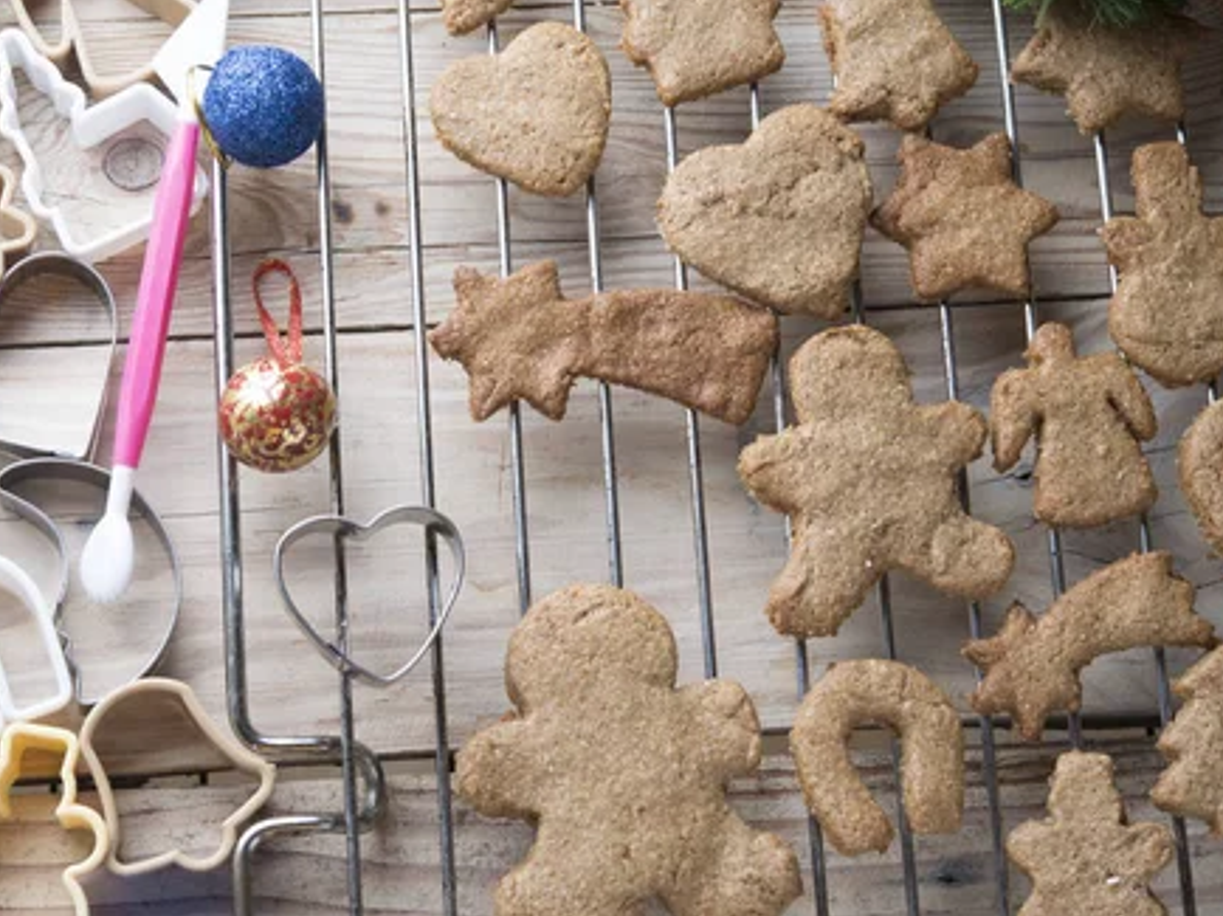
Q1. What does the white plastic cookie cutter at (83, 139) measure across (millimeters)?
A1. roughly 47 mm

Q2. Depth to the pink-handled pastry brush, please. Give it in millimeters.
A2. roughly 768 mm

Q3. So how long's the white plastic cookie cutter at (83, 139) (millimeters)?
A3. roughly 70 mm

